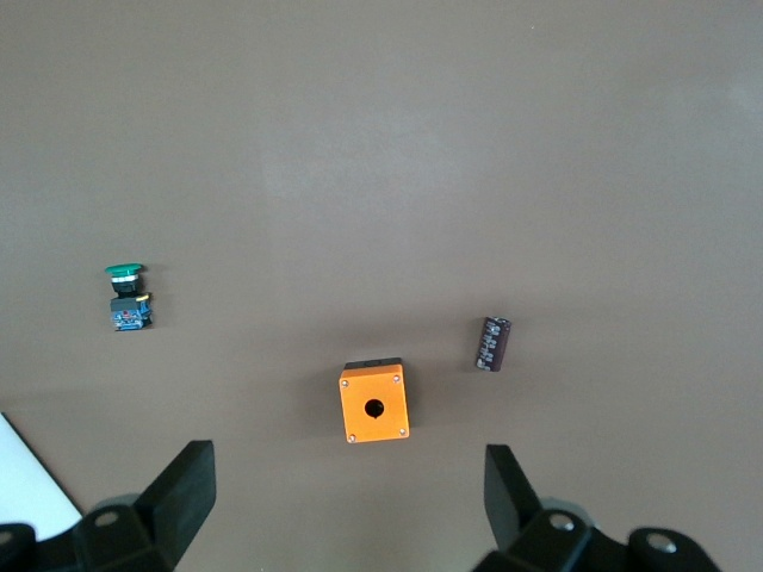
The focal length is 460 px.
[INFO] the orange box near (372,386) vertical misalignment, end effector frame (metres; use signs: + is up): -0.09
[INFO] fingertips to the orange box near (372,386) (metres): 0.36
